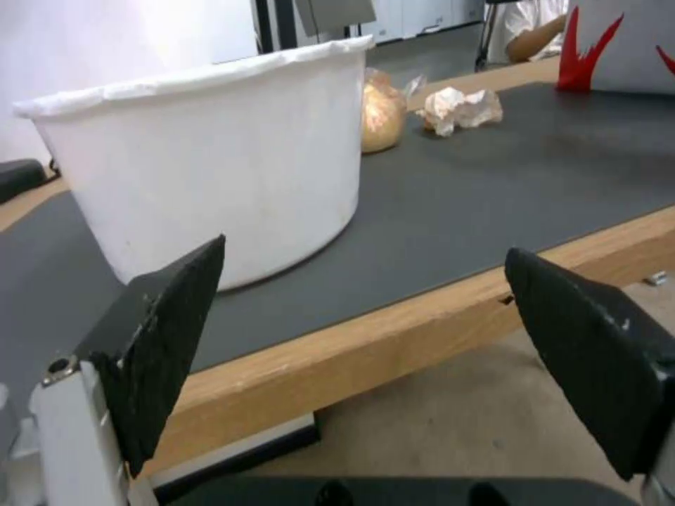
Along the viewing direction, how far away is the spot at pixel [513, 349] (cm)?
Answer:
~125.3 centimeters
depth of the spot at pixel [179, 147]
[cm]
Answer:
~15.1 centimeters
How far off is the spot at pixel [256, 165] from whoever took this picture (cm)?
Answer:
~16.6 centimeters
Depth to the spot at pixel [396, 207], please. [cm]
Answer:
~25.6 centimeters
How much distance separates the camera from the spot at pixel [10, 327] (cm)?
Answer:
~19.1 centimeters
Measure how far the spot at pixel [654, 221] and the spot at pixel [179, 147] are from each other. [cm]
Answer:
~26.2 centimeters
